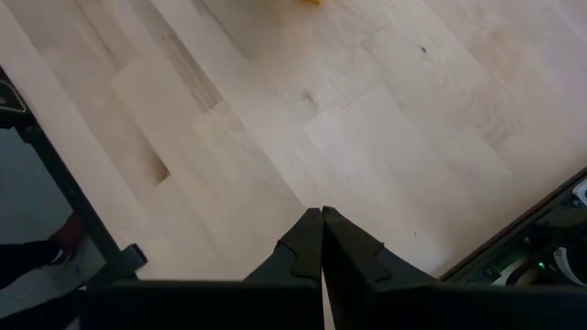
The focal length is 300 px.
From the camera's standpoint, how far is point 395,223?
0.976ft

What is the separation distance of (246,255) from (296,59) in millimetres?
214

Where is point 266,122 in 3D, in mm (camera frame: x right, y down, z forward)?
(-30, -48, 315)

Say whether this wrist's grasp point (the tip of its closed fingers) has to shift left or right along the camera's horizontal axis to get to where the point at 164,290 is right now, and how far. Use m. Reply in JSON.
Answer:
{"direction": "left", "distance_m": 0.026}

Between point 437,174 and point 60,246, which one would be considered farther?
point 60,246

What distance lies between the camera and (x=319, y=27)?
1.049 ft

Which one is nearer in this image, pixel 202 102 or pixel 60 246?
pixel 202 102

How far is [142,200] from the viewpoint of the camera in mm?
317

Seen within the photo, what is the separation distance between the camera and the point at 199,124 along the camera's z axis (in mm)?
320

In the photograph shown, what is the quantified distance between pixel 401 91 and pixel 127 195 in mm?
311

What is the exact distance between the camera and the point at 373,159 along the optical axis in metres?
0.304

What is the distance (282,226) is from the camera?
0.305 metres

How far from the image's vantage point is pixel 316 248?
0.072m

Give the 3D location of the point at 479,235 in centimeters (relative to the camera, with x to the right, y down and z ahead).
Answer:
(18.2, 6.7, 29.1)

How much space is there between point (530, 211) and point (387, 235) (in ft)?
0.453

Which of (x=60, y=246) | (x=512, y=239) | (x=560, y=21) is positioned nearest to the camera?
(x=512, y=239)

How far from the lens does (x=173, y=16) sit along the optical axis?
13.09 inches

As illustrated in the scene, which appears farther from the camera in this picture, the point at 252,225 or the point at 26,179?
the point at 26,179

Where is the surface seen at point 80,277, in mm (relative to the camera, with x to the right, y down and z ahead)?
(-858, 440, 1174)

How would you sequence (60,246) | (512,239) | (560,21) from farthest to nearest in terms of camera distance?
(60,246) > (560,21) > (512,239)

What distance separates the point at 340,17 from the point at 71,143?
329 mm

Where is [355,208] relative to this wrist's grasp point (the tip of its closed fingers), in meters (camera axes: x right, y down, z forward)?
(0.051, 0.023, 0.192)

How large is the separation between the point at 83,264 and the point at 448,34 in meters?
1.428

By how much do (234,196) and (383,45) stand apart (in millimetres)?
225

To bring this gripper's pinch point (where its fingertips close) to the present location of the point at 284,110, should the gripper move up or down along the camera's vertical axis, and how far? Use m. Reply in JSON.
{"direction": "up", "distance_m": 0.079}

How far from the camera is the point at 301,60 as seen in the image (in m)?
0.318

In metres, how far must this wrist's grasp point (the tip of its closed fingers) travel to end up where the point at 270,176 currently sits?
0.204
